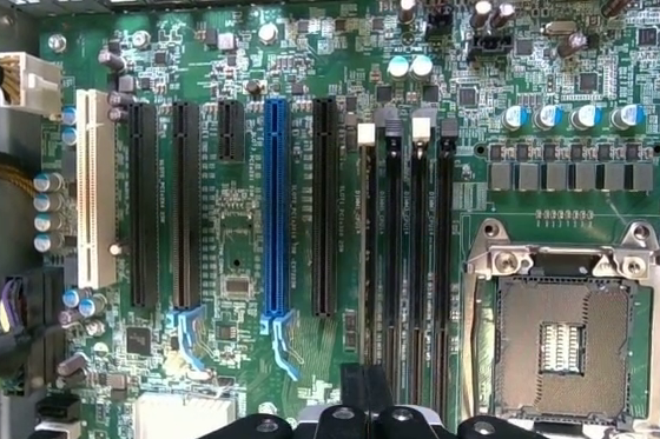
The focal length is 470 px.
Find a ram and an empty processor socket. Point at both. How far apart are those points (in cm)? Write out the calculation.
Ram: pixel (365, 268), depth ≈ 19.3 cm
Empty processor socket: pixel (562, 345), depth ≈ 18.5 cm
Difference in the image plane ≈ 8.4 cm
Depth difference = 19.3 − 18.5 = 0.8 cm
Distance = √(difference in the image plane² + depth difference²) = √(8.4² + 0.8²) = 8.4 cm
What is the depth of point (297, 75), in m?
0.20
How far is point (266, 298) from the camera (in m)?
0.19
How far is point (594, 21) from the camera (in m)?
0.18
